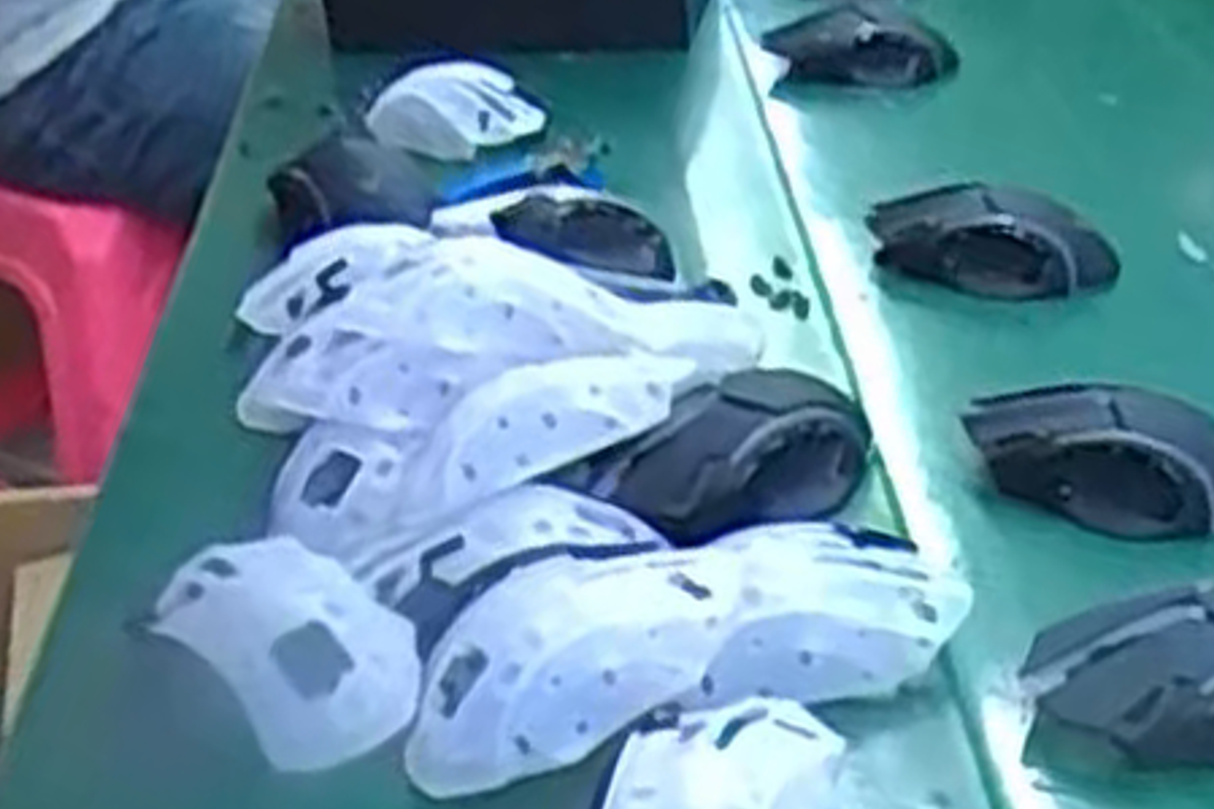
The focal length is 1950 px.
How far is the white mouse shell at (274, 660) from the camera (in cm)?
61.1
